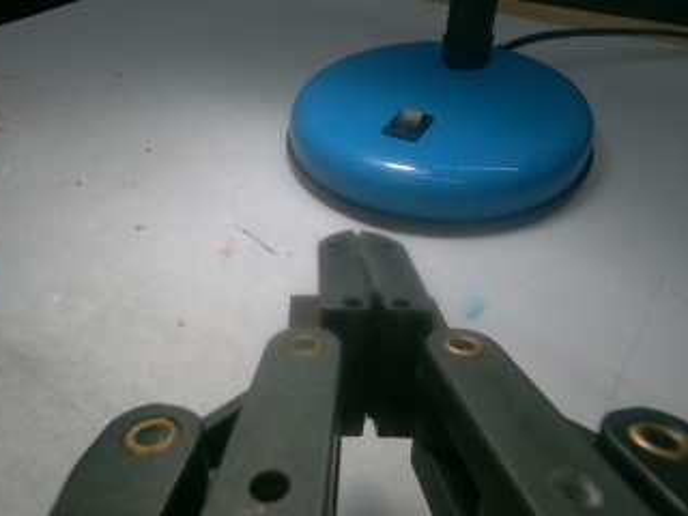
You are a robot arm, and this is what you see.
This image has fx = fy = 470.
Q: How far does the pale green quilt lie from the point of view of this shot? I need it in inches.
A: no pale green quilt in view
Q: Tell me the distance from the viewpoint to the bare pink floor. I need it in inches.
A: bare pink floor not found
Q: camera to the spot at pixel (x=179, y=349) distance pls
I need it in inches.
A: 6.0
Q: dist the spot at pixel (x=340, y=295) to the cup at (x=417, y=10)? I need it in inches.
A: cup not found
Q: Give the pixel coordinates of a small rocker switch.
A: (x=403, y=121)
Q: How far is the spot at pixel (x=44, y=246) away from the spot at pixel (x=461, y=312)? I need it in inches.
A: 6.7
